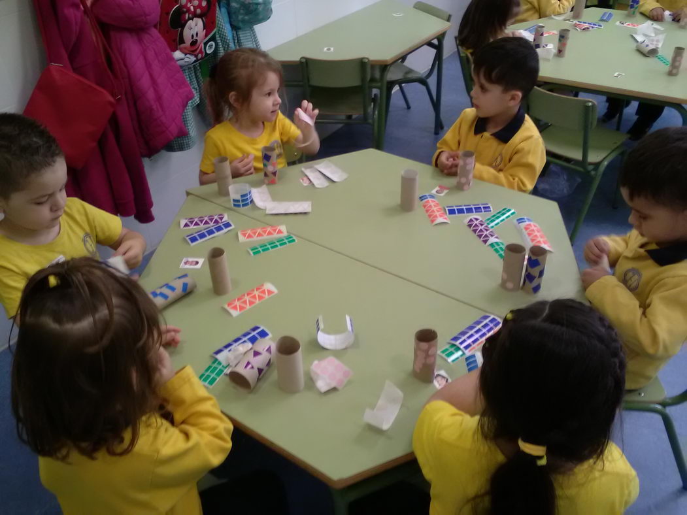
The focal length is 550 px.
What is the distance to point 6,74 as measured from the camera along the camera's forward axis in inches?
87.2

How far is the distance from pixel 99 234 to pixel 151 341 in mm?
982

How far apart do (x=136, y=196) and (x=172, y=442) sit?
6.09 ft

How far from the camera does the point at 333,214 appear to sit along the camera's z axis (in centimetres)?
199

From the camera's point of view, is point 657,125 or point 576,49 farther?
point 657,125

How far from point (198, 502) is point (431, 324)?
72 cm

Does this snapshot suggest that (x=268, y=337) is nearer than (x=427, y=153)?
Yes

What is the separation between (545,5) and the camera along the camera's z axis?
411 centimetres

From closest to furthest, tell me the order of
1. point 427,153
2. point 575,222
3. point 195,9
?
point 195,9 < point 575,222 < point 427,153

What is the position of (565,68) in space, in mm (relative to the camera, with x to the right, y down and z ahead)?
(1287, -1096, 3209)

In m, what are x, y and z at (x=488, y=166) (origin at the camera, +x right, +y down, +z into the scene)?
(0.60, -0.37, 2.29)

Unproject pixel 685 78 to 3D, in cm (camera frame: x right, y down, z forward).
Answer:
(186, -97, 302)

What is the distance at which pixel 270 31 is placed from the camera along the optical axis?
11.3 ft

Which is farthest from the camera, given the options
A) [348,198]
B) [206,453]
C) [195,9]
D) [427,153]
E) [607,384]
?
[427,153]

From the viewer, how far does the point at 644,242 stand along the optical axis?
163 cm

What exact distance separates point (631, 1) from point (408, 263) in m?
3.56

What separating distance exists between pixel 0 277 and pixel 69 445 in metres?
0.86

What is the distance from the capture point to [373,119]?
11.6 feet

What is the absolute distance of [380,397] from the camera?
130 cm

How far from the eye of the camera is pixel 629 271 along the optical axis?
160cm

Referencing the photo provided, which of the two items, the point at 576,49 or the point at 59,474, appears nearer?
the point at 59,474

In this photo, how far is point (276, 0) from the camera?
11.2 feet

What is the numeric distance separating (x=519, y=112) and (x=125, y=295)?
1801 mm
